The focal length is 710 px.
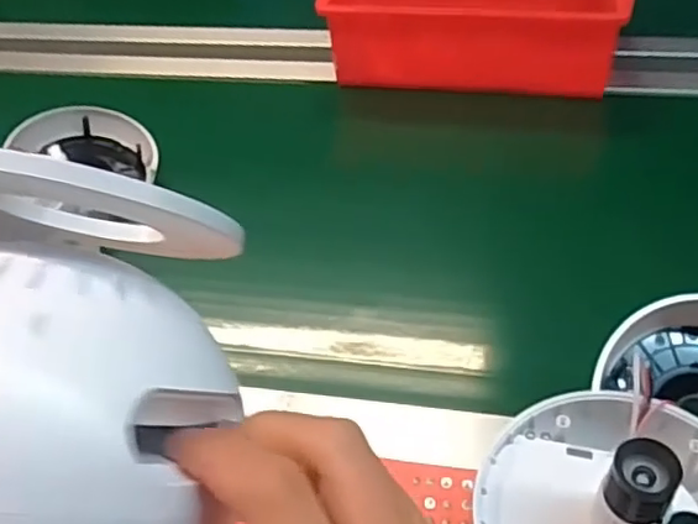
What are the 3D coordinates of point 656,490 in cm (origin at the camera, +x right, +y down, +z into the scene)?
(11.1, 8.3, 25.2)

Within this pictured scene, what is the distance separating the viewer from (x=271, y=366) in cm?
46.6

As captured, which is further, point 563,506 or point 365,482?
point 563,506

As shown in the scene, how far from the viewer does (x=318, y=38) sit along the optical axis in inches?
29.71

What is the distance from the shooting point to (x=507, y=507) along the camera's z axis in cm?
29.1

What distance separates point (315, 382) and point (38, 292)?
0.30 meters

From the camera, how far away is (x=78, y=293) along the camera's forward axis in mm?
171

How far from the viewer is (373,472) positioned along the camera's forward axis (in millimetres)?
171

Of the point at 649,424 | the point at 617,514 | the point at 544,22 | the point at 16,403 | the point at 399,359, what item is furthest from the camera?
the point at 544,22

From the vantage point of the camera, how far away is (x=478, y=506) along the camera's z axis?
0.29 metres

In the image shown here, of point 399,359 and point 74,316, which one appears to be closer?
point 74,316

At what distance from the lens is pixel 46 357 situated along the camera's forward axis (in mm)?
158

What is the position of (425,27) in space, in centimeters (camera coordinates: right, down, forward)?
(7.7, -23.5, 71.5)

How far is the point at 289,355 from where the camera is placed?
1.553 feet

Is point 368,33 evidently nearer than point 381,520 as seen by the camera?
No

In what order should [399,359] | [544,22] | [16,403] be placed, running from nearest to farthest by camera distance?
[16,403] < [399,359] < [544,22]

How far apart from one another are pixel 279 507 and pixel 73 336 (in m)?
0.06

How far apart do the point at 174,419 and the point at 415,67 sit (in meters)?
0.60

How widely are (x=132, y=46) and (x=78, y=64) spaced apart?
0.221 feet

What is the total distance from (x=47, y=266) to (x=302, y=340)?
311 millimetres

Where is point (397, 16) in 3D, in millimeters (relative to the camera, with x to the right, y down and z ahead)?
(49, -246, 715)

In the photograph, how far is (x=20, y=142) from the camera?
0.62 meters

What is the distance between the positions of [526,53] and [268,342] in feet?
1.34
